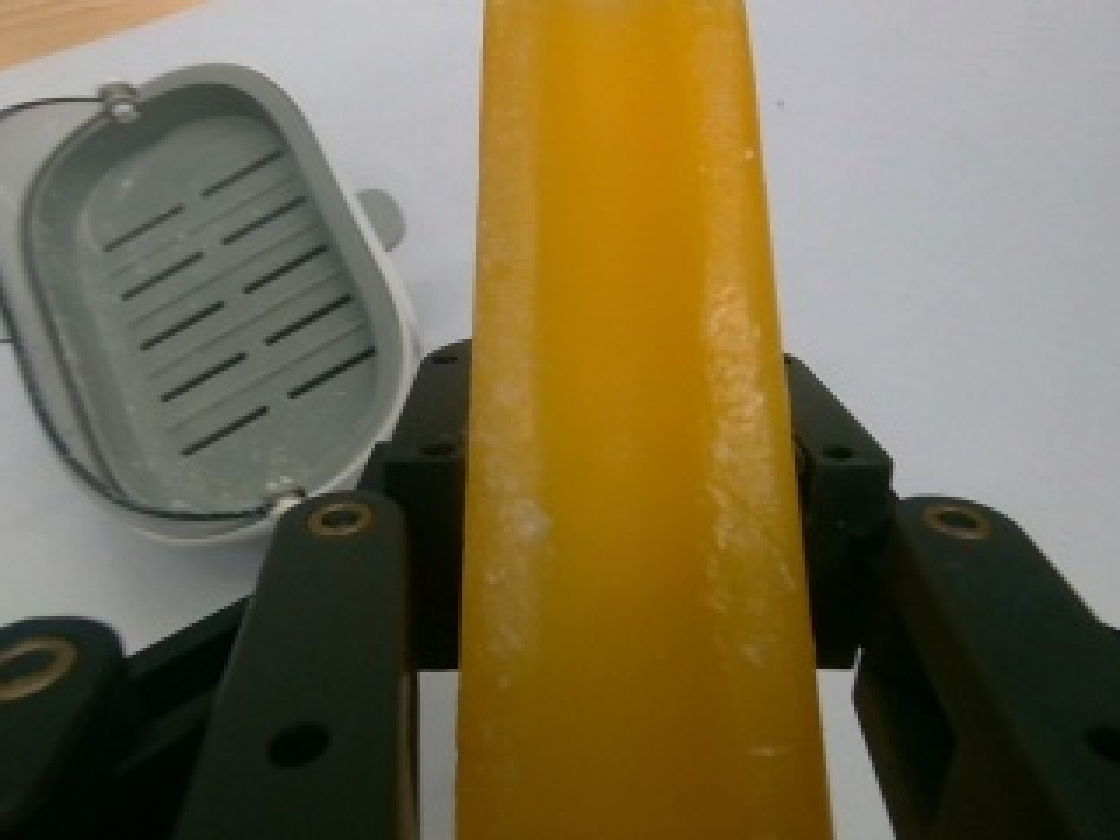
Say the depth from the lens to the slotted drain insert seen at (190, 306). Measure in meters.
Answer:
That's 0.199 m.
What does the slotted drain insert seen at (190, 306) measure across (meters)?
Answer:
Somewhere near 0.086 m.
